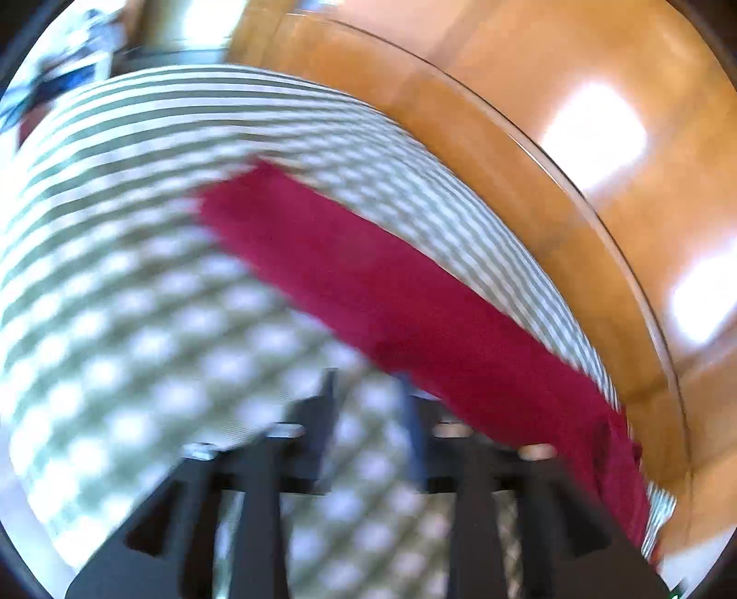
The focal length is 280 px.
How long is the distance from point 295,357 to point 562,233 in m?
0.482

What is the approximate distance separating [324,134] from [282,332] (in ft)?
0.856

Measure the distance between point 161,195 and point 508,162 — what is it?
0.501 meters

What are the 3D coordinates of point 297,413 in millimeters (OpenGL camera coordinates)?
(-23, -34, -87)

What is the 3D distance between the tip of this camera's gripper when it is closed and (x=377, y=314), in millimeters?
52

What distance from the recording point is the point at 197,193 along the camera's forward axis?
16.1 centimetres

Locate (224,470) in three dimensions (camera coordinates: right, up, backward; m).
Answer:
(-0.040, -0.044, -0.062)

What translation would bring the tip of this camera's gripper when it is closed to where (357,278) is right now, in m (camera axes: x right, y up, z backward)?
(-0.007, 0.054, -0.047)

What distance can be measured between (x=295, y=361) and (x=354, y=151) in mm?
263

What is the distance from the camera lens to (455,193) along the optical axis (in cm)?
37.1

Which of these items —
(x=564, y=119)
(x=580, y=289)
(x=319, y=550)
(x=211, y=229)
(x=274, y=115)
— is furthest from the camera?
(x=580, y=289)

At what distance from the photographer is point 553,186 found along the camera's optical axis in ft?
1.239

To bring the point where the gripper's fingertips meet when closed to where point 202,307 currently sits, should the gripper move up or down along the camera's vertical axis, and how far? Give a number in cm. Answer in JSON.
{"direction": "up", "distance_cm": 3.6}

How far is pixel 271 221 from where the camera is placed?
0.171 meters

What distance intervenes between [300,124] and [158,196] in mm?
202

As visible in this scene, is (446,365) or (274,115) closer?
(446,365)

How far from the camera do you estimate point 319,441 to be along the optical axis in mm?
76

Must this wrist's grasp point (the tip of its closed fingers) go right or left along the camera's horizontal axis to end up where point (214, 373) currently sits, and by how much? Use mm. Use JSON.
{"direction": "left", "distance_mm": 71}

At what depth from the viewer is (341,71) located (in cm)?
50.0

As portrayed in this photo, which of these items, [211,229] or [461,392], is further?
[461,392]

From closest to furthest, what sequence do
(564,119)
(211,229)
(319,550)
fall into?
(319,550), (211,229), (564,119)

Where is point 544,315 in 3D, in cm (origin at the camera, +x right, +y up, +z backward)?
(23.3, -0.8, -32.7)

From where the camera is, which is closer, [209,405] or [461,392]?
[209,405]

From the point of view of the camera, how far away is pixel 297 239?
17.3 cm

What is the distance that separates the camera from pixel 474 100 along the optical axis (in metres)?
0.387

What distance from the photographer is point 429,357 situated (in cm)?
17.5

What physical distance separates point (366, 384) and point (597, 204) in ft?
1.565
